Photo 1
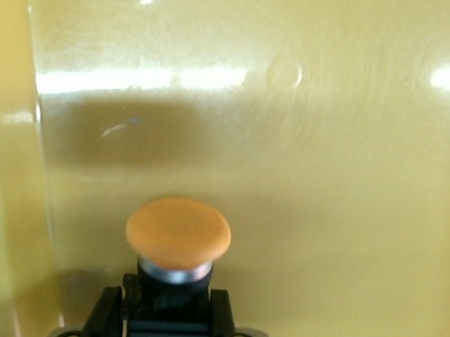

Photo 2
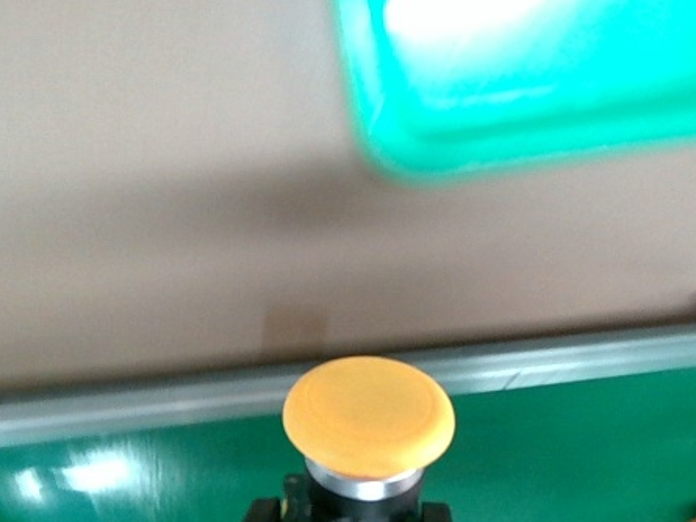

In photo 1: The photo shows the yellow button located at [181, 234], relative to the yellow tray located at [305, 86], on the left.
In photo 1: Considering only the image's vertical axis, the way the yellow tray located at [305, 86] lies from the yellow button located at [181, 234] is up.
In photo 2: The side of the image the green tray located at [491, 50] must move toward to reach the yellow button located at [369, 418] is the left.
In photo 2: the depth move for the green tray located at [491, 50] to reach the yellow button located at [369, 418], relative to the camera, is closer
